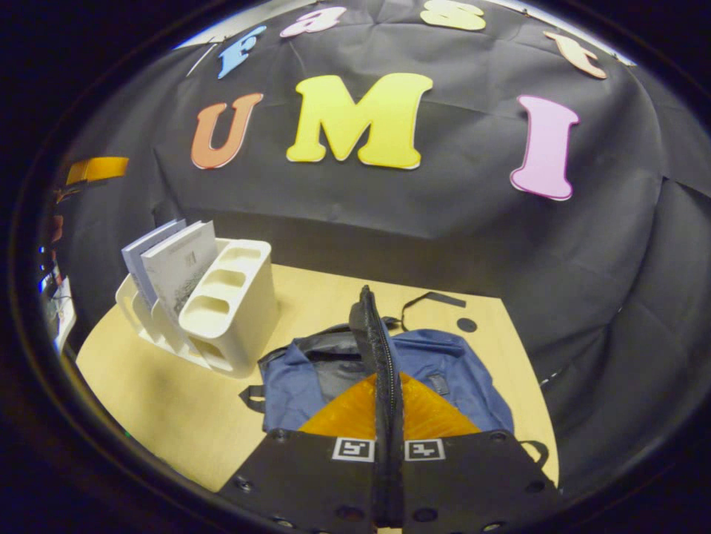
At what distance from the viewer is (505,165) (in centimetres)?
42.7

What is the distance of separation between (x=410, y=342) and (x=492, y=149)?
504 millimetres

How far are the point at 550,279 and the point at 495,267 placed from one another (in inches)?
6.81

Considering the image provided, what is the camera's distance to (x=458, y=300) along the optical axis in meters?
0.635

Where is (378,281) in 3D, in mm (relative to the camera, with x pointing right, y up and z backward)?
(70, -47, -723)

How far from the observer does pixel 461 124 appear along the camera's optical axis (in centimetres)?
42.7

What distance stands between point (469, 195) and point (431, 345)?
38.5 centimetres

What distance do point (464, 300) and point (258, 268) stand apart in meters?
0.541

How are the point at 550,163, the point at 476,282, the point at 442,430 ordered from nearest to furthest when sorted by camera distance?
the point at 442,430 < the point at 550,163 < the point at 476,282

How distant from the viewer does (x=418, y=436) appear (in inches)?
2.65

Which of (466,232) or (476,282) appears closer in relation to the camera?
(466,232)

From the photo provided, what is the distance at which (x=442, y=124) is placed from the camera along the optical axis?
0.443m

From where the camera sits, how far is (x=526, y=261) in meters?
0.526

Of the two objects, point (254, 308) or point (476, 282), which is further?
point (476, 282)

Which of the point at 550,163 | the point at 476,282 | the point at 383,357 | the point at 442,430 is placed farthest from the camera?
the point at 476,282

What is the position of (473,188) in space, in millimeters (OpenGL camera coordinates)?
(261, 210, -486)

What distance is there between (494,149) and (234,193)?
0.749 meters

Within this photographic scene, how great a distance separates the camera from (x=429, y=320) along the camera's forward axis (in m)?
0.568

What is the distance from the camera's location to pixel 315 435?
0.066 meters

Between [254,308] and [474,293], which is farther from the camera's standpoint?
[474,293]

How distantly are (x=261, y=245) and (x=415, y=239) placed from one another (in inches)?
14.31

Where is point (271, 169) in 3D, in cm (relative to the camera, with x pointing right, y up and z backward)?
(-25.2, 32.6, -63.7)

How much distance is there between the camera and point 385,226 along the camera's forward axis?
0.605 metres
